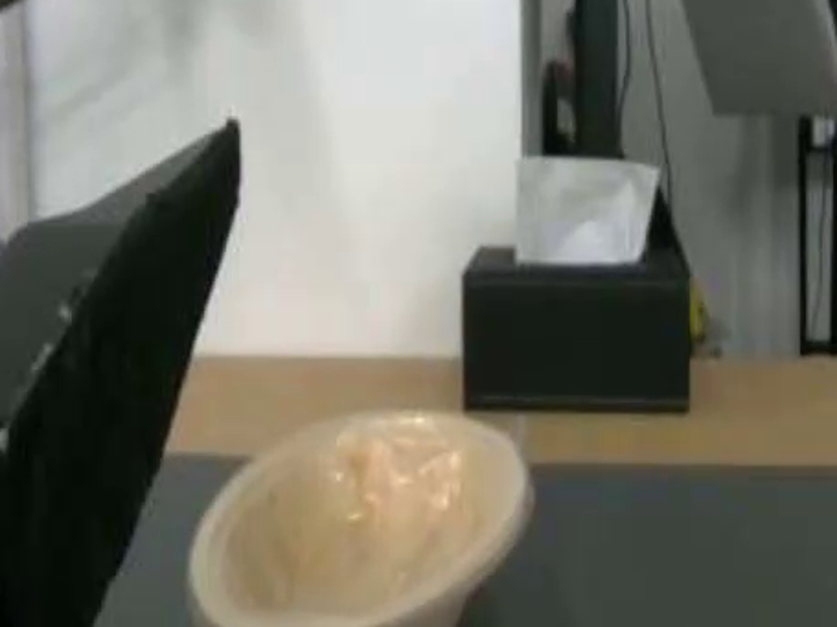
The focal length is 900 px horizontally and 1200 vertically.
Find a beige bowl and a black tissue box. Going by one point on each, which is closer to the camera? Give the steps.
Beige bowl: at (339, 558), depth ~ 48.5 cm
Black tissue box: at (558, 337), depth ~ 77.9 cm
Depths: 48.5 < 77.9
Closer to the camera: beige bowl
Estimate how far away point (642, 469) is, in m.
0.656
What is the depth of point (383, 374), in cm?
89.3
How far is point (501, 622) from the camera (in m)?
0.487
